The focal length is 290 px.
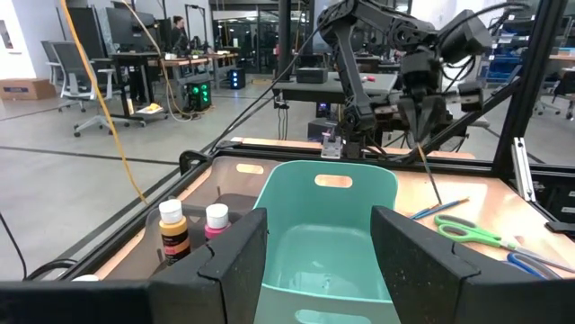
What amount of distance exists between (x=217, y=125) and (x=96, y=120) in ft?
5.077

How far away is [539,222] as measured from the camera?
53.5 centimetres

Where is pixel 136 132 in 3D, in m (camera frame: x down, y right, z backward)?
(-0.415, -1.969, -3.701)

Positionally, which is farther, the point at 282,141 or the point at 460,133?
the point at 282,141

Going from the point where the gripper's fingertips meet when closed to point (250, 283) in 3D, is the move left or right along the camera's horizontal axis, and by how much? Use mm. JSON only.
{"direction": "left", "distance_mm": 21}

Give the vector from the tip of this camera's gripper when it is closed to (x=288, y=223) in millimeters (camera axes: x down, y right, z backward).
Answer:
(80, -12, -383)

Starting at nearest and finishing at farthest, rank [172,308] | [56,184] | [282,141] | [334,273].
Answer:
[172,308] < [334,273] < [282,141] < [56,184]

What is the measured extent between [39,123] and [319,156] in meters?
4.832

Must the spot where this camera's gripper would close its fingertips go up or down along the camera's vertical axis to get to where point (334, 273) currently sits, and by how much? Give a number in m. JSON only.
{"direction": "down", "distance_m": 0.133}

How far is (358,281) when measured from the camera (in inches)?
15.63

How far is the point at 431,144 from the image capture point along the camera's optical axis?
2.371 ft

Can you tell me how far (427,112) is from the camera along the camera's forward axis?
1.592ft

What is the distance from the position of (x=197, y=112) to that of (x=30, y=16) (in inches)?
122.64

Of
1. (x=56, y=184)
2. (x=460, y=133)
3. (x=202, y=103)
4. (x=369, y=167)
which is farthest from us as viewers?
(x=202, y=103)

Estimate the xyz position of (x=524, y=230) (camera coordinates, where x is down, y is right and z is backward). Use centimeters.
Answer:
(11.6, 41.6, -51.1)

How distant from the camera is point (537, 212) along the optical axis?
565 mm

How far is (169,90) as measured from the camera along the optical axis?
14.352 feet

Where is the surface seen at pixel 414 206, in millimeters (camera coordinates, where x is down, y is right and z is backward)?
(83, 251, -584)

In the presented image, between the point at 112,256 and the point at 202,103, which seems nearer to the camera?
the point at 112,256

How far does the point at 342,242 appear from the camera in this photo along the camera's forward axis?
472mm

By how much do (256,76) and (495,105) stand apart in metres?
5.726

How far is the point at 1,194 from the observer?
223.0cm

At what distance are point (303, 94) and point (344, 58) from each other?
42.1 centimetres

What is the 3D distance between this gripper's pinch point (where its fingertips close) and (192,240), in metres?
0.347

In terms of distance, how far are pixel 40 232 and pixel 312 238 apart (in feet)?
6.900

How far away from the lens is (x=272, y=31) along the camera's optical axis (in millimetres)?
5310

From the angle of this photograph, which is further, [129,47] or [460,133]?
[129,47]
